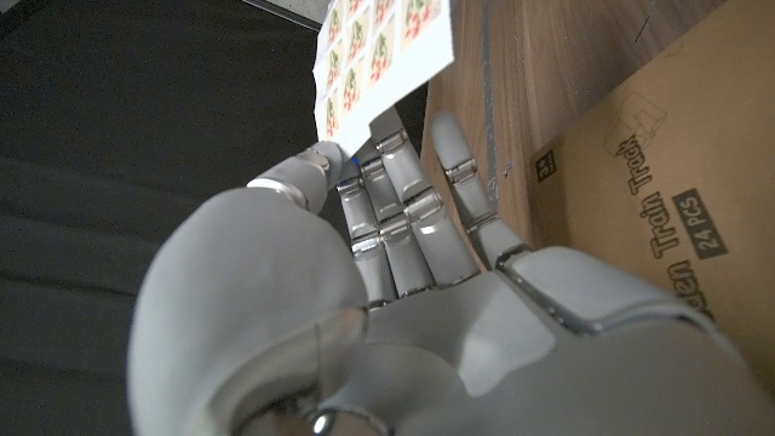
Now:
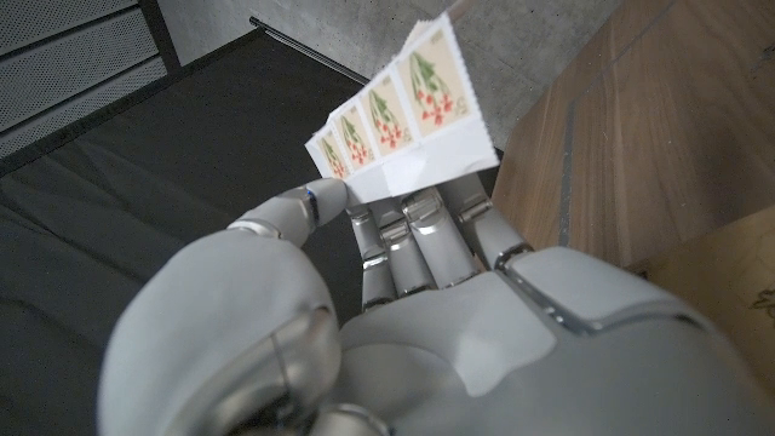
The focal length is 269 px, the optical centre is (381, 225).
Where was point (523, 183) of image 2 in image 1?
[451, 98]
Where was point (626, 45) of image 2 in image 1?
out of view
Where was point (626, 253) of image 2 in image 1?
[538, 142]
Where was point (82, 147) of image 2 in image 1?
out of view
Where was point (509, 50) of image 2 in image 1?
out of view
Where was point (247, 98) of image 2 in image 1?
[124, 41]
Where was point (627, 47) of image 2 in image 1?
out of view
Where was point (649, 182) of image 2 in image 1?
[552, 77]
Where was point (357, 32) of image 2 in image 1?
out of view
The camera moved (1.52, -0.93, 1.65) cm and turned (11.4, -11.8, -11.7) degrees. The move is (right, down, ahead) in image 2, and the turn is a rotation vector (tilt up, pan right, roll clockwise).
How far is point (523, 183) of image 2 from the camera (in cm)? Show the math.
In image 1: (451, 98)
Lens distortion: small, but non-square pixels can throw off triangulation
Depth by eye ≈ 56.7 cm
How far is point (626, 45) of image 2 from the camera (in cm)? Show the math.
In image 1: out of view, so can't triangulate
Depth by eye ≈ 46.2 cm
